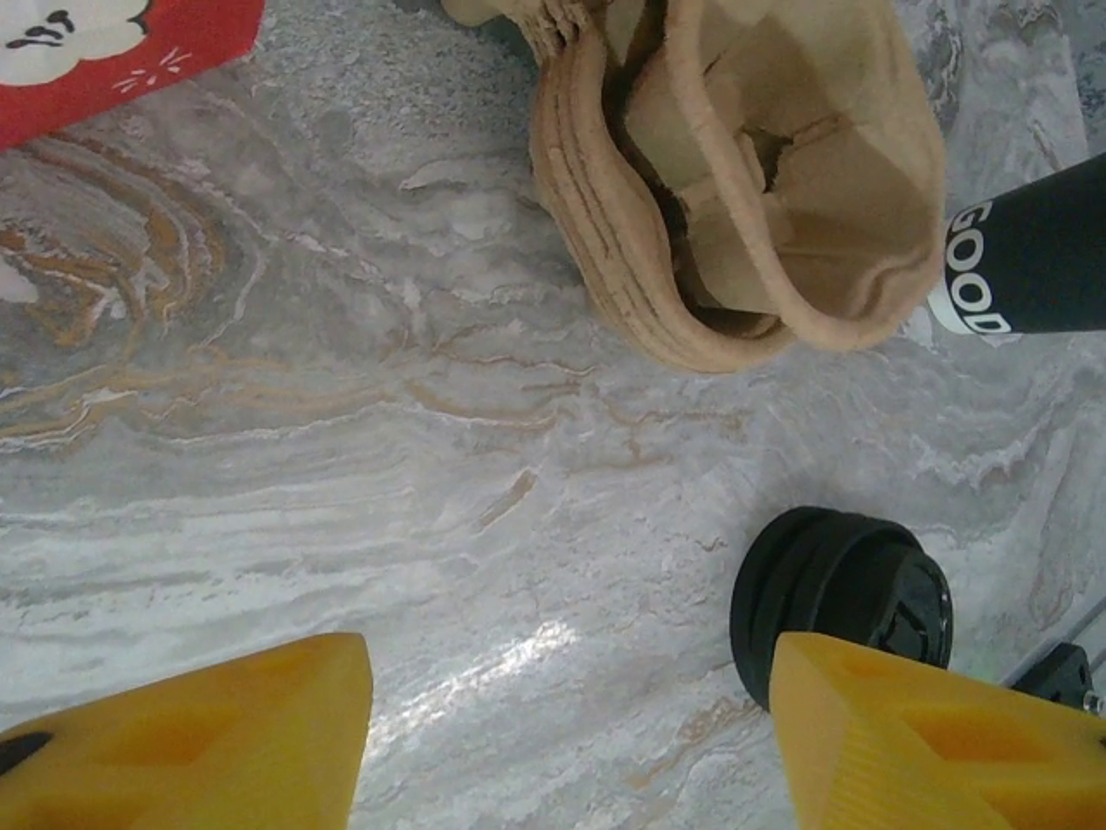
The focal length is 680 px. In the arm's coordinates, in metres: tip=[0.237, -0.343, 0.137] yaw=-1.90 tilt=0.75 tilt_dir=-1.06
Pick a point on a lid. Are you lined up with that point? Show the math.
Lid: at (842, 597)
Spot straight below the gripper: (352, 571)
Gap right in the picture ≈ 0.162 m
Gap up in the picture ≈ -0.017 m
Picture right, in the arm's axes = (cos(yaw), sin(yaw)) = (cos(-1.90), sin(-1.90)) = (-0.323, -0.946)
Picture up, in the arm's axes = (-sin(yaw), cos(yaw)) = (0.946, -0.323)
Move = gap right × picture right + gap up × picture up = 0.162 × (-0.323, -0.946) + (-0.017) × (0.946, -0.323) = (-0.068, -0.148) m
Target = tip + move = (0.237, -0.343) + (-0.068, -0.148) = (0.169, -0.491) m
Length of the move = √((-0.068)² + (-0.148)²) = 0.163 m
Lined up (within 0.02 m)? 0.163 ≥ 0.02, so no
